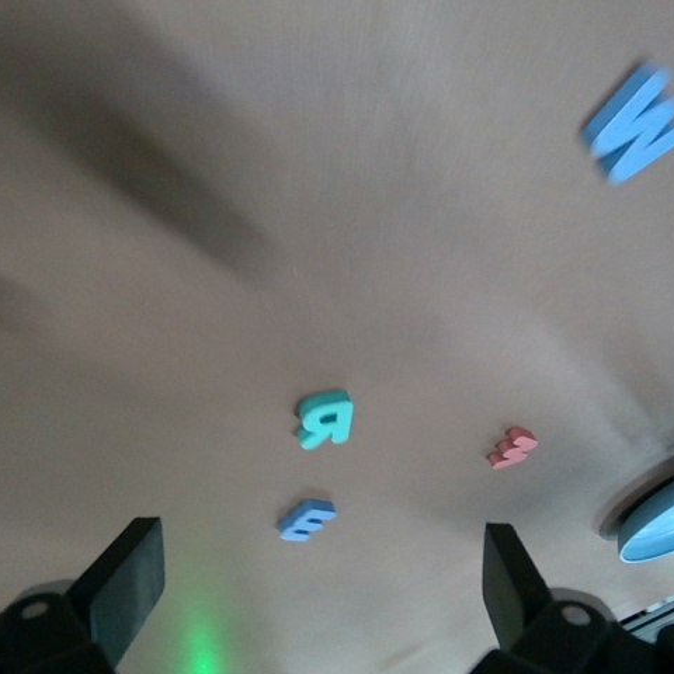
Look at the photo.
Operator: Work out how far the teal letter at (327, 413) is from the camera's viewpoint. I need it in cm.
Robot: 27.6
